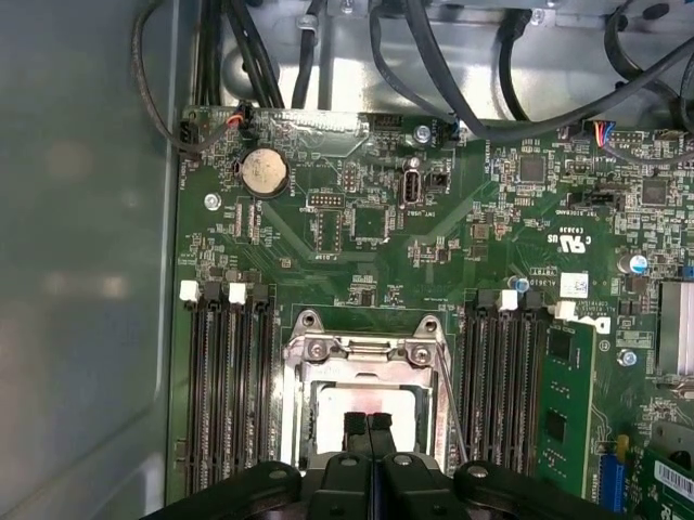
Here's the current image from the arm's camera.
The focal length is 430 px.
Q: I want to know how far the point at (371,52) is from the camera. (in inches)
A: around 8.3 inches
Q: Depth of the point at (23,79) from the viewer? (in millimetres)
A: around 99 millimetres
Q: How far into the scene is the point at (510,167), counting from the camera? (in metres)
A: around 0.198 metres
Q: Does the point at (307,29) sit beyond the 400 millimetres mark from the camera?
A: no
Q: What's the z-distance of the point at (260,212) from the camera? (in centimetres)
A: around 19.7 centimetres
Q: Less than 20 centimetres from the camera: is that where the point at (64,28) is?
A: yes
